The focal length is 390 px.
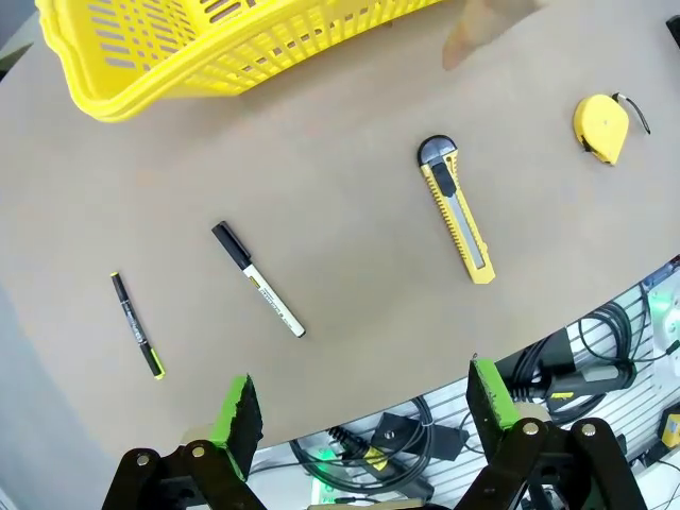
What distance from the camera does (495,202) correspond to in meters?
0.340

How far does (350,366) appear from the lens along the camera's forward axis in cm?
38.9

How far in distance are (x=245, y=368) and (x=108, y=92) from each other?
311mm

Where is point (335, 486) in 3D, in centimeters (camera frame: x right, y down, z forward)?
(-0.4, 38.0, 56.2)

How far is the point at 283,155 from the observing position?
34.4 cm

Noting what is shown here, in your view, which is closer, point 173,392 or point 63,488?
point 173,392

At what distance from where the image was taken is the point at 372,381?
391 millimetres

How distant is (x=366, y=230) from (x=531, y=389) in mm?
368

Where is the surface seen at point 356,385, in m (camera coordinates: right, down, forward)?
(0.020, 0.135, 0.393)

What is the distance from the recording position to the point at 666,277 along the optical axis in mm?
465

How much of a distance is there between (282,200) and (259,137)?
0.063 metres

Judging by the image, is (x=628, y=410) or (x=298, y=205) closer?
(x=298, y=205)

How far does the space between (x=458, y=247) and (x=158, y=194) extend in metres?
0.300

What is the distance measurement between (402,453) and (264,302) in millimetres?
368

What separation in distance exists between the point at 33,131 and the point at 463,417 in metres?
0.742

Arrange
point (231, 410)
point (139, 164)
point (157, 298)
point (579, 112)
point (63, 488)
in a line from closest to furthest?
point (231, 410) → point (579, 112) → point (139, 164) → point (157, 298) → point (63, 488)

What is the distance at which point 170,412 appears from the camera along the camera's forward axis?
0.423 metres

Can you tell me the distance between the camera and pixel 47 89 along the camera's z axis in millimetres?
339

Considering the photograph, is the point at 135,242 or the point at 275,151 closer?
the point at 275,151

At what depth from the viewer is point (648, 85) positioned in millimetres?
293

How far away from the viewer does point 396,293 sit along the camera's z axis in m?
0.367

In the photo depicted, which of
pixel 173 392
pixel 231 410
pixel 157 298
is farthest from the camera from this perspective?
pixel 173 392

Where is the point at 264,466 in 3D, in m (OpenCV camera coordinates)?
(-0.127, 0.361, 0.588)
